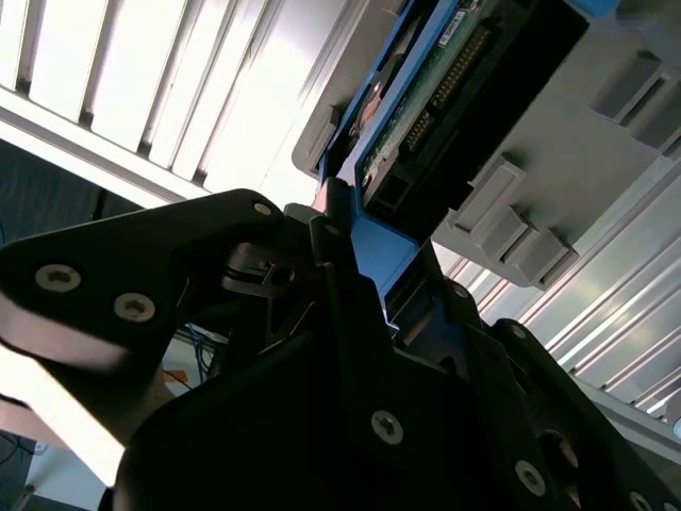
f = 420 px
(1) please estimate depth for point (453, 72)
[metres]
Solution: 0.112
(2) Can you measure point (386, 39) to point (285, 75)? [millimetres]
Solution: 65
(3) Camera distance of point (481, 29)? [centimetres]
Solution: 10.7
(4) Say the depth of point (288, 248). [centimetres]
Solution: 11.0
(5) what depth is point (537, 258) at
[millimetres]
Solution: 296
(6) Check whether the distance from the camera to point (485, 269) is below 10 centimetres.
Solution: no
